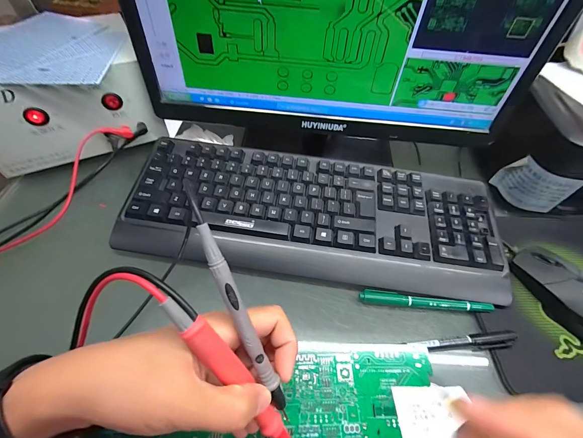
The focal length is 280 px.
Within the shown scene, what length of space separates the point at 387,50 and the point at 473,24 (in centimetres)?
8.0

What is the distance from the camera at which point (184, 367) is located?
152 millimetres

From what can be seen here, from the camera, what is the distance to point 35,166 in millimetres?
375

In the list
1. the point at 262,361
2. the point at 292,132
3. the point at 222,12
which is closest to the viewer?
the point at 262,361

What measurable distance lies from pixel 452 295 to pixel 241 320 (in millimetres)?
245

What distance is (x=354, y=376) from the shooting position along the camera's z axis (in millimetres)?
224

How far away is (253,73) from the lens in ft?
1.072

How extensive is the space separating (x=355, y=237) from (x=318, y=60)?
199 mm

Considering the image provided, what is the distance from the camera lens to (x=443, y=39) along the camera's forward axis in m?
0.287

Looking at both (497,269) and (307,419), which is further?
(497,269)

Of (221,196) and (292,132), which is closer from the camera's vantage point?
(221,196)

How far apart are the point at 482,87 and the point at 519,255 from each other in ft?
0.653

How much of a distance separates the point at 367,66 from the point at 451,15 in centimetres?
8.5

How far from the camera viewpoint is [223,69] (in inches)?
12.76

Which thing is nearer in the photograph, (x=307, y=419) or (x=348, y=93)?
(x=307, y=419)

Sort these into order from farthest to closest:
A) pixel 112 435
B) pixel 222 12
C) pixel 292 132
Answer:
pixel 292 132, pixel 222 12, pixel 112 435

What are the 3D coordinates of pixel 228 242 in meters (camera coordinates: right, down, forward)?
(-0.066, 0.025, 0.297)

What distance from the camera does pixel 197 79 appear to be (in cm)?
33.6

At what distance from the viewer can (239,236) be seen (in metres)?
0.303

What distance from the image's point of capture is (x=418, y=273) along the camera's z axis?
30.4 centimetres

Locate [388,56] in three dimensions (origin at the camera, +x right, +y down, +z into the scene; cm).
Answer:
(10.5, -17.4, 30.3)

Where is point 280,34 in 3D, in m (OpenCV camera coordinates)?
(-0.012, -0.193, 0.295)

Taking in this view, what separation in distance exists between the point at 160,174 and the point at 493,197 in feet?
1.488
